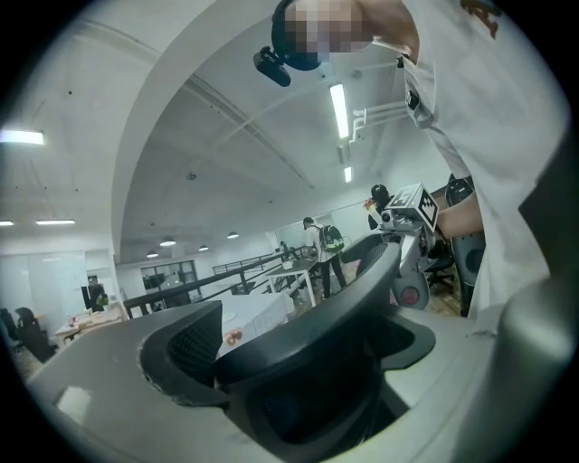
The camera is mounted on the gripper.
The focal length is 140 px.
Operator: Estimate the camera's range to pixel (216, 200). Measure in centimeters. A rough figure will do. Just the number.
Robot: 442
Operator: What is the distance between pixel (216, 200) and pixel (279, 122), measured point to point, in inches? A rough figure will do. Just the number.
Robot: 136
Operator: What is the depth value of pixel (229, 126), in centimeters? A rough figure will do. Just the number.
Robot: 196
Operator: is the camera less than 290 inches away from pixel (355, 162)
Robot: Yes
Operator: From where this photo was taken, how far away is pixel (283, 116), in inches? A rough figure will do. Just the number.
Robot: 80
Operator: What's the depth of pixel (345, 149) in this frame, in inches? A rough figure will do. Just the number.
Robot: 98
